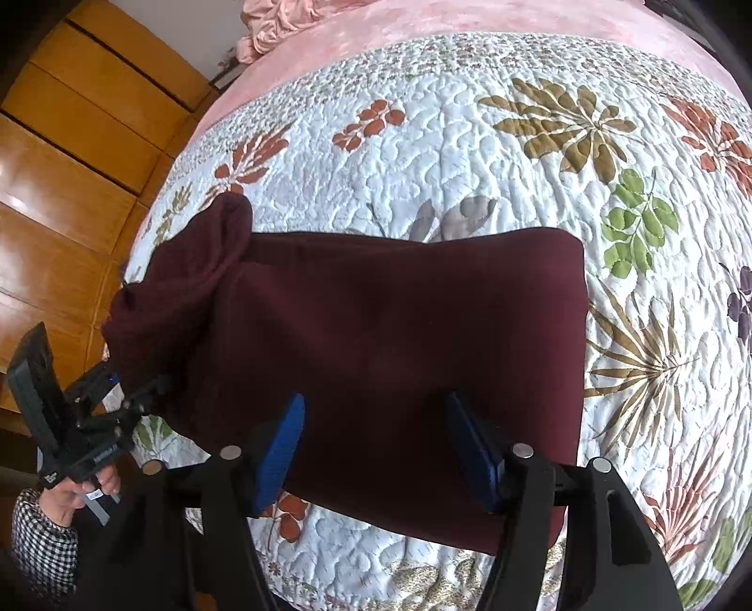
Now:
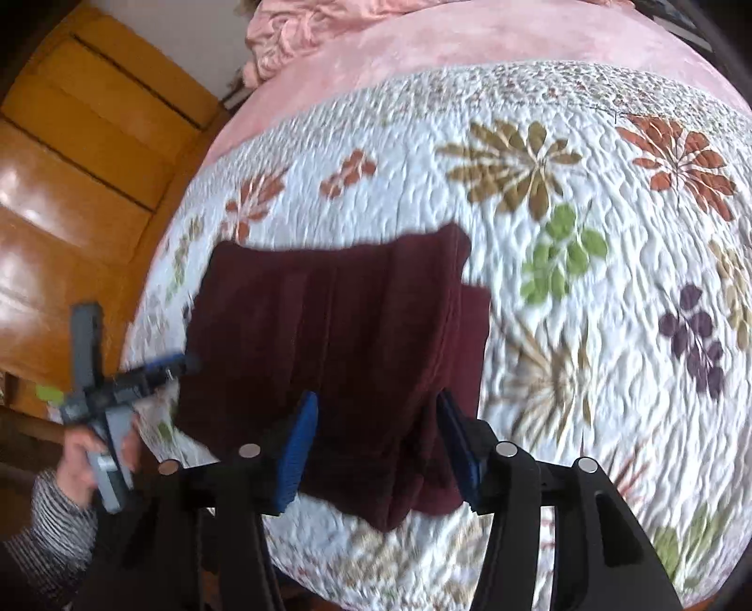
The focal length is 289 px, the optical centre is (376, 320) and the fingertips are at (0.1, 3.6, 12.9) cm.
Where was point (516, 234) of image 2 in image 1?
[587, 195]
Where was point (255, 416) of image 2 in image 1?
[258, 412]
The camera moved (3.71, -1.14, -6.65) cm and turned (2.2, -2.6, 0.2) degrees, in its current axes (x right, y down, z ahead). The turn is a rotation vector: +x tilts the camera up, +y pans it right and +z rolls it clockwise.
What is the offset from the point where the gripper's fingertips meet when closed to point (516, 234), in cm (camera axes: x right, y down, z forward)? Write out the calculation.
In image 1: (587, 195)
Lens distortion: too large to triangulate
Estimated depth ≈ 20.5 cm
Right of the camera ≈ 11.2 cm
Down from the camera ≈ -6.9 cm
Offset = (right, down, depth) - fingertips = (11.2, -6.9, 20.5) - (0.1, 3.6, 12.9) = (11.1, -10.5, 7.6) cm
Between the fingers? no
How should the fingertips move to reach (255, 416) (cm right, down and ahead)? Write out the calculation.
In image 1: (258, 412)
Lens distortion: large, but it has little effect on this depth
Without the rotation = (258, 412) rotated by (-2.2, 2.6, -0.2) degrees = (272, 423)
Parallax in x = 272 - 255 = 17 px
Pixels from centre = 272 - 376 = -104 px
Depth = (focal length × move right - pixels from centre × move ahead) / parallax = (289 × 3.71 - (-104) × (-6.65)) / 17 = (1072.19 - 691.6) / 17 = 380.59 / 17 = 22.4 cm
Right of the camera ≈ -10.4 cm
Down from the camera ≈ 8.3 cm
Offset = (right, down, depth) - fingertips = (-10.4, 8.3, 22.4) - (0.1, 3.6, 12.9) = (-10.5, 4.7, 9.5) cm
Between the fingers? no
